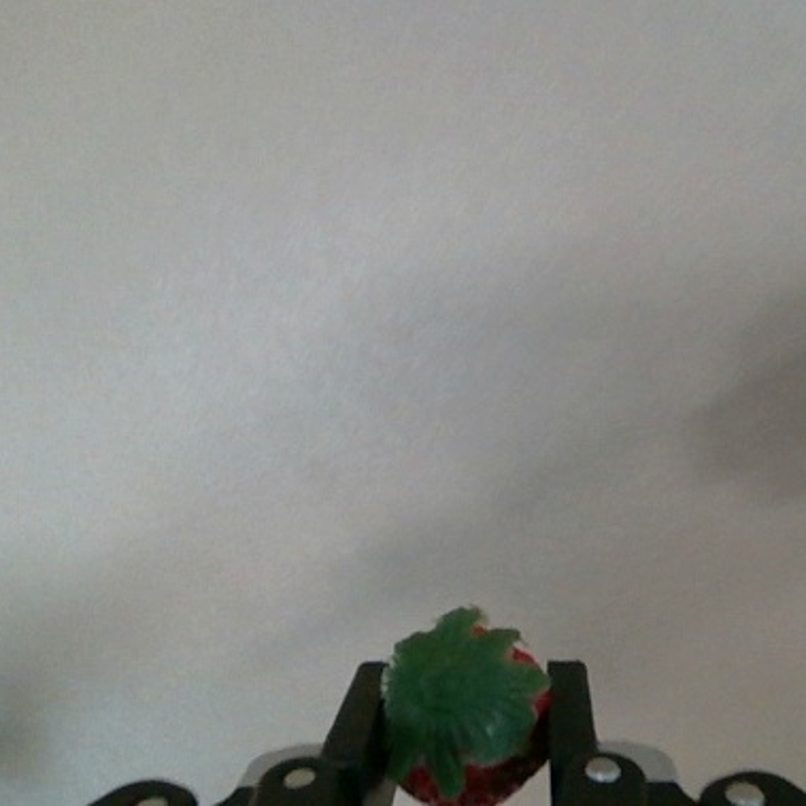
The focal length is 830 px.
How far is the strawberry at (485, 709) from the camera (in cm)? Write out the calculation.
True span ≈ 2.7 cm
Opposite edges: (386, 715), (548, 706)
Span in pixels = sqrt((548 - 386)^2 + (715 - 706)^2) = 162 px
Depth = focal length * true span / span in pixels = 830 * 2.7 / 162 = 13.8 cm
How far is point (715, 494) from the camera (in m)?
0.229
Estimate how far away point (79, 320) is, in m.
0.274
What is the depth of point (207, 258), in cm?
25.5
